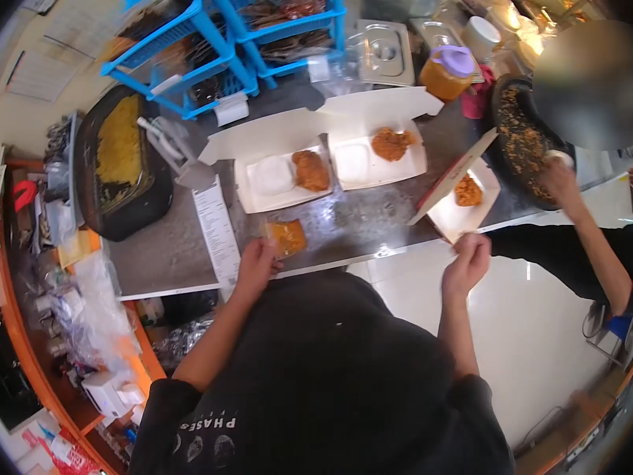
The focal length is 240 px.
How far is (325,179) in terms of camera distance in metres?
0.49

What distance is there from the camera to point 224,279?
0.55 metres

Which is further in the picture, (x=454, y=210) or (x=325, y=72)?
(x=454, y=210)

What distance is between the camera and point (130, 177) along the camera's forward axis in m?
0.54

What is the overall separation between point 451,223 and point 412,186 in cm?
13.0

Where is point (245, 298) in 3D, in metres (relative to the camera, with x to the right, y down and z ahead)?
(-0.128, 0.109, 0.417)

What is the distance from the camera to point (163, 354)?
3.326 ft

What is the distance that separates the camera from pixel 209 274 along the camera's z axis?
0.55m

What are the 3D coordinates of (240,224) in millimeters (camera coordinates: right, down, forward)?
(-175, -30, 542)

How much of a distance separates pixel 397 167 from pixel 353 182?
115 millimetres

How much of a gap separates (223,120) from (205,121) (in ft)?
0.20

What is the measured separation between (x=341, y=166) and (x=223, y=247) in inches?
12.73

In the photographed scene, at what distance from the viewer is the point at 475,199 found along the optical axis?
465 mm

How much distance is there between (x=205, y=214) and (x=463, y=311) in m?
0.59

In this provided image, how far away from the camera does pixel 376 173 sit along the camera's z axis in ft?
1.65

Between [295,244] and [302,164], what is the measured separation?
0.547ft

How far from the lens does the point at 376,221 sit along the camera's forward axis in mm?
517

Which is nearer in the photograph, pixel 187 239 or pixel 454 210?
pixel 454 210

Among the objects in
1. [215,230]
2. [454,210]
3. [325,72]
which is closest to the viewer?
[325,72]

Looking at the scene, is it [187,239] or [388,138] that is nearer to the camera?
[388,138]

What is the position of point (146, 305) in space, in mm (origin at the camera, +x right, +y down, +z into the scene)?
(-1070, 429, 1218)

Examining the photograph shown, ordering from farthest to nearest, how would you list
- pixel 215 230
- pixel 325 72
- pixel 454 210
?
1. pixel 215 230
2. pixel 454 210
3. pixel 325 72

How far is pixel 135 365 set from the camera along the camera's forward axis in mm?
625
